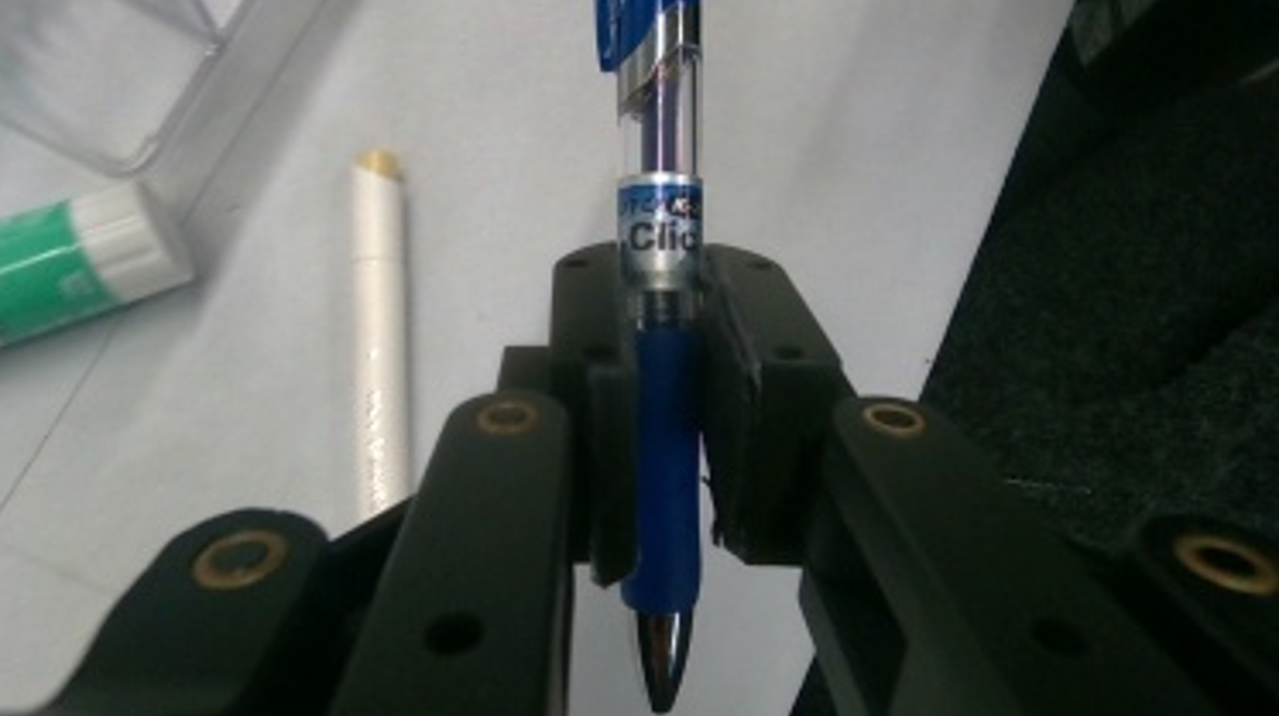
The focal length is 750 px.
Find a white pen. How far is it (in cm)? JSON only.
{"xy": [382, 330], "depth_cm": 18.2}
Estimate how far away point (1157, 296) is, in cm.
23.2
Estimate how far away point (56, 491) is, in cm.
17.3
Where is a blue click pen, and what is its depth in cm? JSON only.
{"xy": [663, 313], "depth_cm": 9.8}
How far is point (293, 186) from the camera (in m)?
0.190
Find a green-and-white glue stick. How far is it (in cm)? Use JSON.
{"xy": [32, 279], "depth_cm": 15.6}
